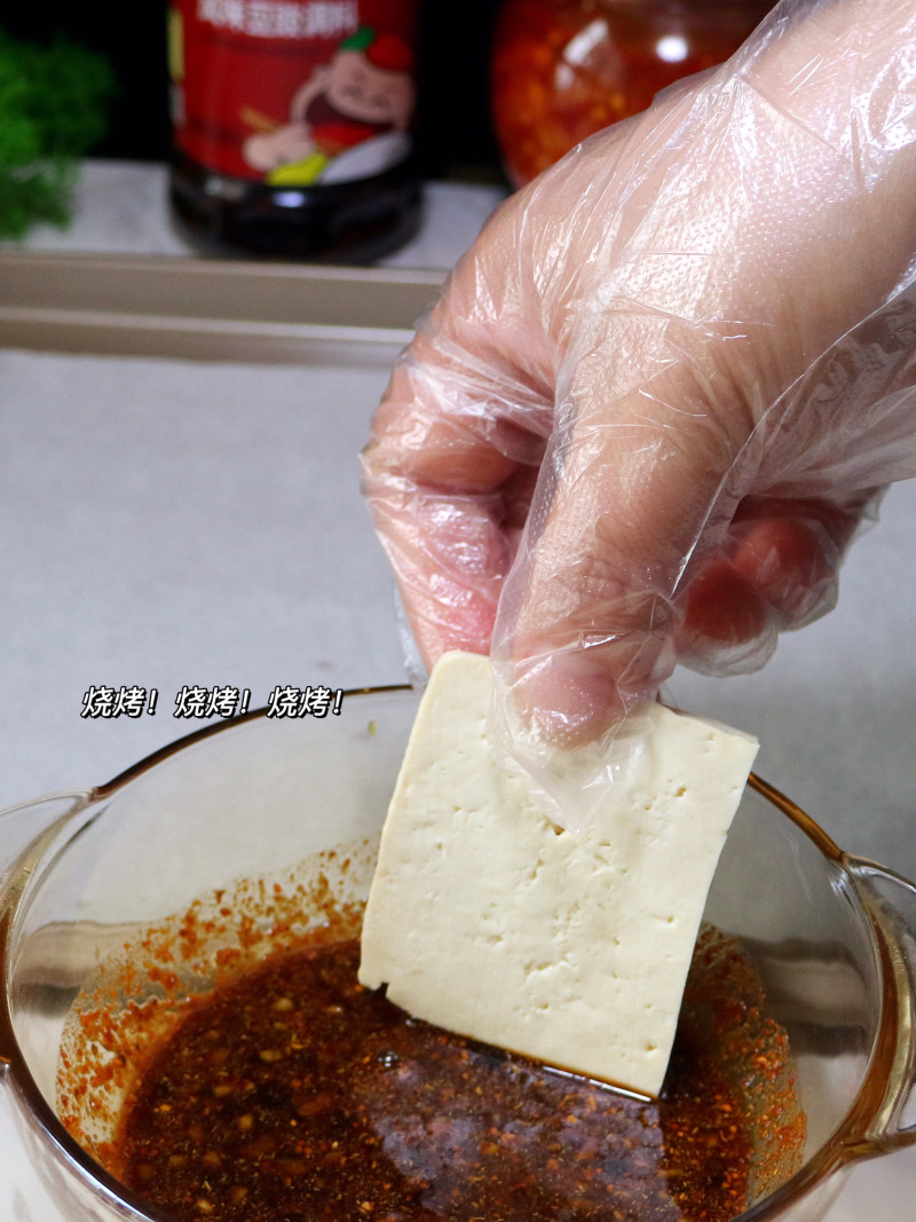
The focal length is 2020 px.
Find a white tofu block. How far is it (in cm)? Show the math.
Location: (546, 889)
Edges: (385, 830), (693, 944)
Size in pixels = √((693 − 385)² + (944 − 830)²) = 328 px
Actual size ≈ 5.8 cm
Depth = focal length × actual size ÷ size in pixels = 2020 × 5.8 ÷ 328 = 35.7 cm
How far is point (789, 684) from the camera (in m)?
0.47
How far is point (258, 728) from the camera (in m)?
0.38
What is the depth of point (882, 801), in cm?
43.5
